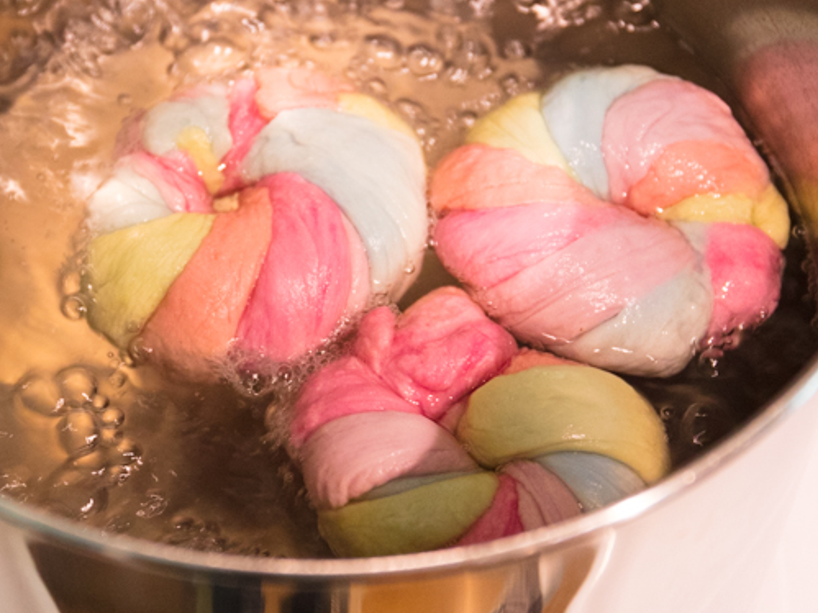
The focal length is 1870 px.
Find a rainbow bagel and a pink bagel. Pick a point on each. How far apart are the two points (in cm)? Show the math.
Rainbow bagel: at (464, 435), depth ≈ 44.5 cm
Pink bagel: at (615, 220), depth ≈ 48.3 cm
Gap in the image plane ≈ 6.6 cm
Depth gap = 48.3 - 44.5 = 3.8 cm
Straight-line distance = sqrt(gap in the image plane^2 + depth gap^2) = sqrt(6.6^2 + 3.8^2) = 7.6 cm
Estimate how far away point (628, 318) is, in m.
0.469
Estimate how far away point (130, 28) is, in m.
0.556
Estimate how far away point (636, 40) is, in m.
0.552
